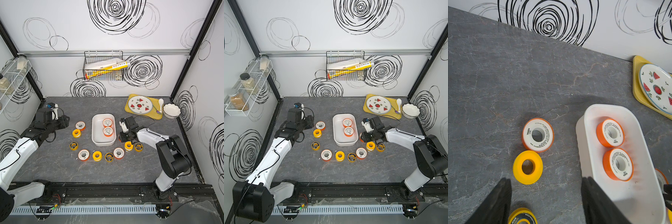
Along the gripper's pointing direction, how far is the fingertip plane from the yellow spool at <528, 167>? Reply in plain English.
14.2 cm along the approach axis.
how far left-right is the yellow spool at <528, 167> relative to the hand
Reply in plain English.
From here, 3.8 cm to the left.
